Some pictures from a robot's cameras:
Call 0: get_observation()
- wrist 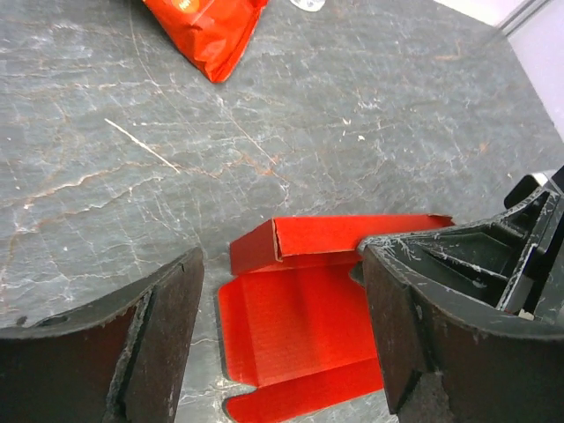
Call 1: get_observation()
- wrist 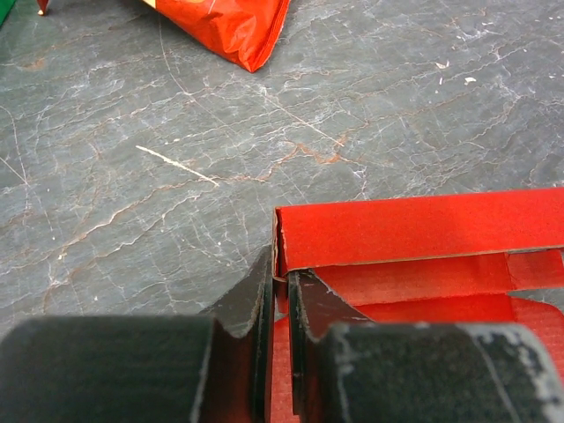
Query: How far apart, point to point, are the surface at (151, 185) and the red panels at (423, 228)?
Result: 17.6 cm
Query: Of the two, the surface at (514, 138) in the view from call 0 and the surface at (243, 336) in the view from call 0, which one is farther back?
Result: the surface at (514, 138) in the view from call 0
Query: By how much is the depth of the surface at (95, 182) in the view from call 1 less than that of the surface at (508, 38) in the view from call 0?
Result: 53.3 cm
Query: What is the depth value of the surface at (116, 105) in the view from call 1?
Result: 25.9 cm
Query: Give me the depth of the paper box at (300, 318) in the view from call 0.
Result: 26.7 cm
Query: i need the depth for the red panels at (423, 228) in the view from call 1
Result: 11.1 cm
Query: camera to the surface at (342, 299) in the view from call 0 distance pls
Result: 29.0 cm
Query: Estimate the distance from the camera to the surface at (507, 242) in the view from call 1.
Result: 10.9 cm
